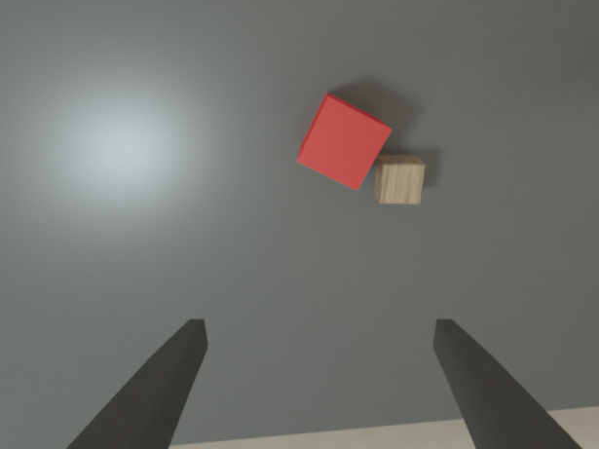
camera range to the block near (342, 141) (metres): 0.295
nearer to lens (the surface at (56, 52) / the surface at (245, 377)): surface at (56, 52)
point-to-point distance the surface at (265, 169)–the block near (342, 141) (metres): 0.101
camera range to the surface at (67, 7) (metres): 0.317
the surface at (265, 169) distance from lens (metres): 0.367
which farther the surface at (154, 376) or the surface at (255, 274): surface at (255, 274)
measured depth of the surface at (240, 252) (metres): 0.407
distance between the surface at (56, 52) and the surface at (67, 7) (metres): 0.041
